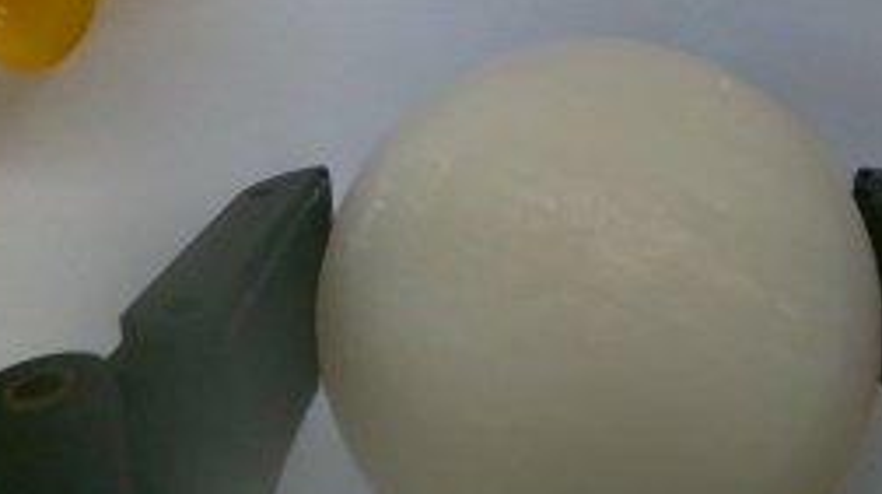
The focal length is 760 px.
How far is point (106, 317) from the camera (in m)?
0.163
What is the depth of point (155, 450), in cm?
6.7
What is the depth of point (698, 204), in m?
0.080
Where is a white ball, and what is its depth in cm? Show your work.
Pixel: (600, 292)
Endpoints: (320, 313), (880, 313)
Apparent size = 880 - 320 = 560 px
True size ≈ 6.2 cm
Distance from the camera = focal length × true size / apparent size = 760 × 6.2 / 560 = 8.4 cm
